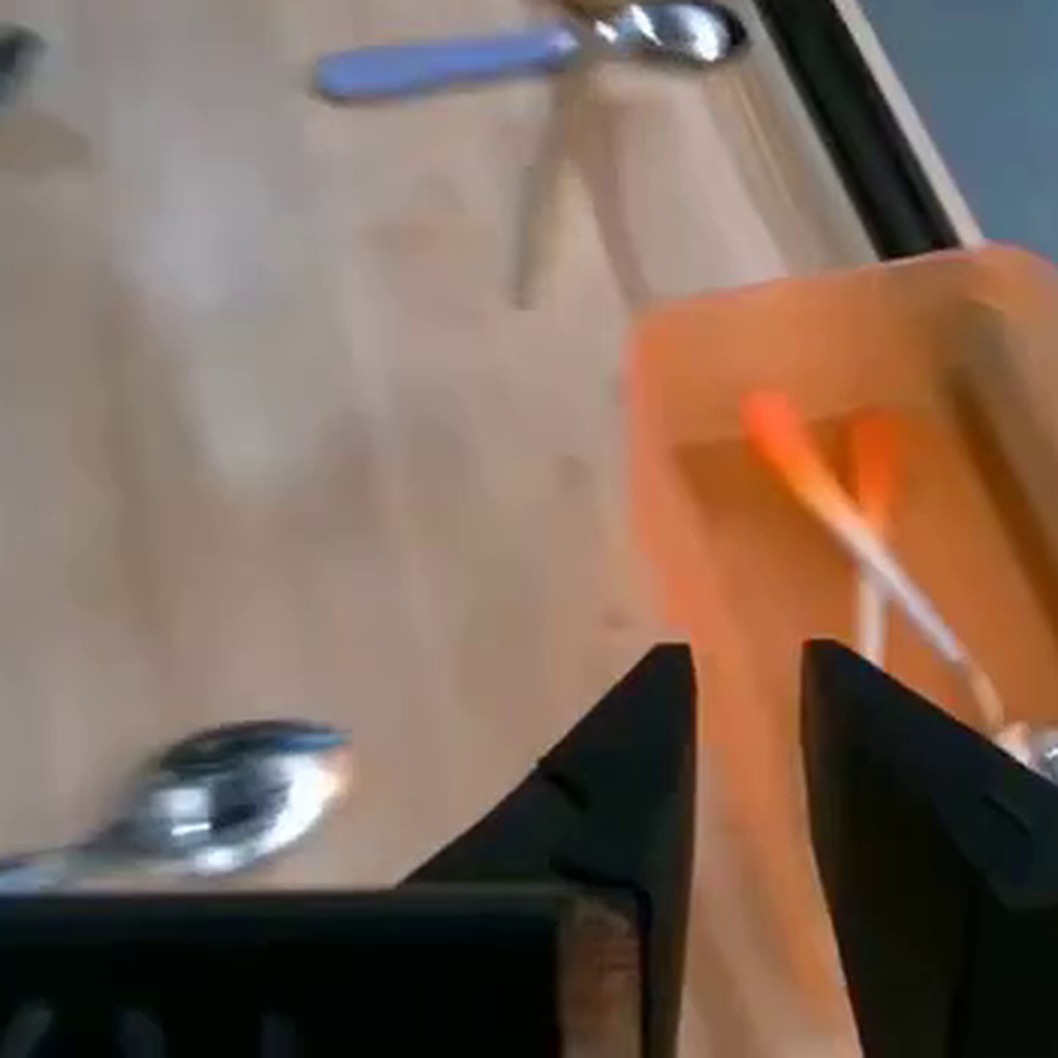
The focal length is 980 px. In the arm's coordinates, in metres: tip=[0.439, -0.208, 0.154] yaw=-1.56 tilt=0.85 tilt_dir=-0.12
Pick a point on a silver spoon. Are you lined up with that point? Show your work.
Silver spoon: at (673, 31)
Where the gripper would land if lowered straight down: (609, 873)
Error right in the picture ~ 0.015 m
Error up in the picture ~ 0.302 m
Picture right, in the arm's axes = (cos(yaw), sin(yaw)) = (cos(-1.56), sin(-1.56)) = (0.011, -1.000)
Picture up, in the arm's axes = (-sin(yaw), cos(yaw)) = (1.000, 0.011)
Move = error right * picture right + error up * picture up = 0.015 * (0.011, -1.000) + 0.302 * (1.000, 0.011) = (0.302, -0.012) m
Target = tip + move = (0.439, -0.208) + (0.302, -0.012) = (0.741, -0.220) m
Distance to move = sqrt(0.302**2 + (-0.012)**2) = 0.302 m
Lined up (within 0.02 m)? 0.302 >= 0.02, so no
